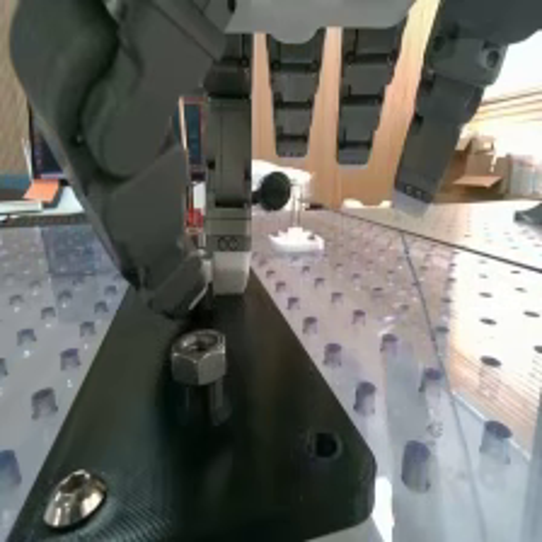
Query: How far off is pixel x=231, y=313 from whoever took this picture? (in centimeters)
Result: 13.9 cm or so.
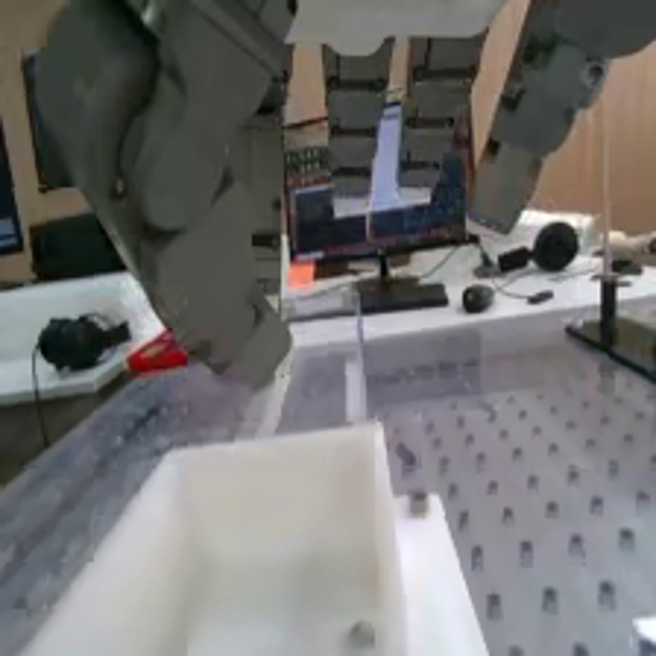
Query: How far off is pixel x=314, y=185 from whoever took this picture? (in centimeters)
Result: 115.9 cm or so.
